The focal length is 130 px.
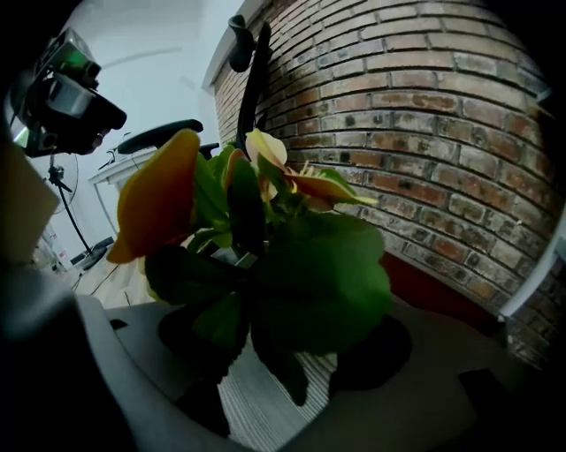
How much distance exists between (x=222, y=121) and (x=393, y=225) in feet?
5.331

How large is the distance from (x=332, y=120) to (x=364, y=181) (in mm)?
232

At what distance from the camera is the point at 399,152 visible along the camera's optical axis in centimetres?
26.1

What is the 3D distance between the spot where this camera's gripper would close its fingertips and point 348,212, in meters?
0.452

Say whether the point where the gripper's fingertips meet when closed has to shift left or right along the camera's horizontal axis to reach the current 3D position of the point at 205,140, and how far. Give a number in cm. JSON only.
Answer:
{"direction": "left", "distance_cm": 87.9}

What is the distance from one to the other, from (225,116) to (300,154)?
105.1 centimetres

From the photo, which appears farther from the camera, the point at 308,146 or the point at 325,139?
the point at 308,146

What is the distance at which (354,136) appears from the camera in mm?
339

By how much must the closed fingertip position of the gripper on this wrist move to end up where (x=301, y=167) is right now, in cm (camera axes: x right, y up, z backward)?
(9.2, 31.4, -45.9)

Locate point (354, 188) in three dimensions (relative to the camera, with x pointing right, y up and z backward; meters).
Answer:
(0.243, 0.127, -0.413)

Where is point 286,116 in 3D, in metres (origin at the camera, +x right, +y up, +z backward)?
(0.023, 0.491, -0.503)

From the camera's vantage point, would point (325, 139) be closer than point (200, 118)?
Yes

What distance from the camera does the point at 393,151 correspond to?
10.73 inches

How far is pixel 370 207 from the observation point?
390 millimetres

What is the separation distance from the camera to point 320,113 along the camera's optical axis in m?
0.385

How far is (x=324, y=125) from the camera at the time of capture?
0.399m

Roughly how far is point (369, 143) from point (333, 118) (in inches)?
5.86

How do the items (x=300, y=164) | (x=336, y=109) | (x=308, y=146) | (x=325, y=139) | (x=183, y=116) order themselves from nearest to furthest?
(x=336, y=109) < (x=325, y=139) < (x=308, y=146) < (x=300, y=164) < (x=183, y=116)

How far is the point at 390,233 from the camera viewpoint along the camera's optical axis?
36.2 centimetres

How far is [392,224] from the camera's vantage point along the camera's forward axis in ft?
1.146

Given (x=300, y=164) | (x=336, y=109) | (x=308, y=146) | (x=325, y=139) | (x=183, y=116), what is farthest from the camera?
(x=183, y=116)

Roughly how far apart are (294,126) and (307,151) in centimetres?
13.2

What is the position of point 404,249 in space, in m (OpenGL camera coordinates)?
(0.386, -0.074, -0.336)

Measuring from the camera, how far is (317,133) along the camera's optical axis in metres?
0.432

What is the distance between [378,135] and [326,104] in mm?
208

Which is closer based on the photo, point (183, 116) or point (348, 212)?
point (348, 212)
